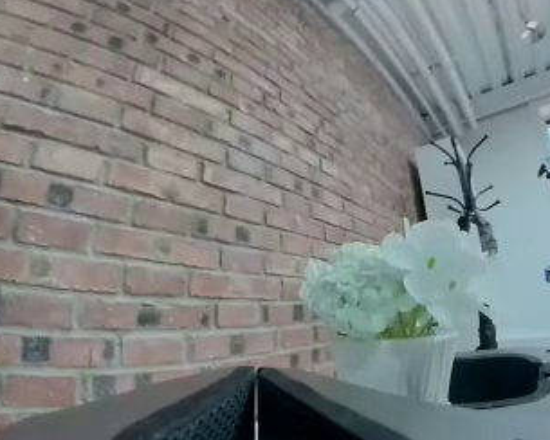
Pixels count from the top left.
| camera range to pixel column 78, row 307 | 33.4 cm |
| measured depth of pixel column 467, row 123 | 223.6 cm |
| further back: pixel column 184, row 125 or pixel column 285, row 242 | Pixel column 285, row 242 |
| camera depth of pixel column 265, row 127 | 73.1 cm |
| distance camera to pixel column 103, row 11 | 44.2 cm |
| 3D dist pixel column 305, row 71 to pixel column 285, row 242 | 69.4 cm |
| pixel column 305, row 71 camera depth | 97.5 cm |
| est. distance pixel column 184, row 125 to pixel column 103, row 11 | 32.1 cm |
